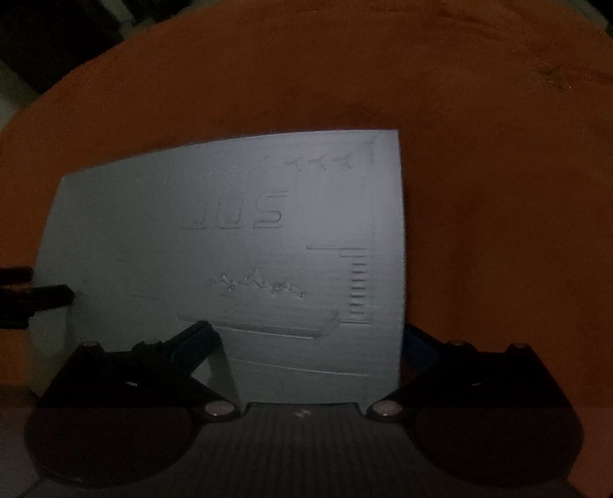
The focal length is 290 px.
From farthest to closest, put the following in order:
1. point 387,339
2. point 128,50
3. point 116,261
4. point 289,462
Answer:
point 128,50 → point 116,261 → point 387,339 → point 289,462

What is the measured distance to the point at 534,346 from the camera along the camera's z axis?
14.2 cm

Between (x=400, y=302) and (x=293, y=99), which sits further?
(x=293, y=99)

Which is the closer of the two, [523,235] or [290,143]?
[290,143]

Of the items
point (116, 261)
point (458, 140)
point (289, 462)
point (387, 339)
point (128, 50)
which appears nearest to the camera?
point (289, 462)

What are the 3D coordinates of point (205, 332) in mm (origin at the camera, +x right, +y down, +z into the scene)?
(-45, 32, 117)

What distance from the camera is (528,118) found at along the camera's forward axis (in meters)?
0.177

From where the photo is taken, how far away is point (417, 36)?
222 millimetres

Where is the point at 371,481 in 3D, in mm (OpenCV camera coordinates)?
(10, 36, 35)

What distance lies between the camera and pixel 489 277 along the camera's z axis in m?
0.161

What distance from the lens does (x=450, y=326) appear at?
15.9 cm

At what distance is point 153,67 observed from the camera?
0.313 meters

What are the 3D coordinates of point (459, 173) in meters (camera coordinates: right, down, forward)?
(0.109, -0.063, 0.181)

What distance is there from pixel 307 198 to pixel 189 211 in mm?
63

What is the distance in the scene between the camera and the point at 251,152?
0.133 metres

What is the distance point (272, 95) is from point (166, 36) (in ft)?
1.128

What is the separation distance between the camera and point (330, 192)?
12.2 centimetres

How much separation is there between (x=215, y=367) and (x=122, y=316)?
0.249 ft

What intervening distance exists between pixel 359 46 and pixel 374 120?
11.3 centimetres

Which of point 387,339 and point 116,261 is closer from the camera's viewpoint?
point 387,339

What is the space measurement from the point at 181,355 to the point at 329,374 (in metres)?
0.061

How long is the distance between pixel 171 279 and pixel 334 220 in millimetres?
90

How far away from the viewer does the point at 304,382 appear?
117 mm
